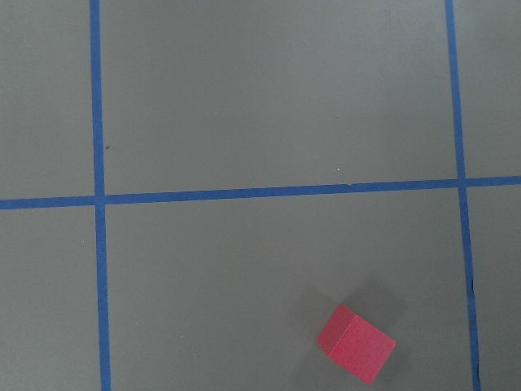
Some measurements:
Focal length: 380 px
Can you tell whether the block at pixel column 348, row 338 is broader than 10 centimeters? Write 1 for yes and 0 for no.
0

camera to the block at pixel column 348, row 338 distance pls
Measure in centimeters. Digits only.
36.8

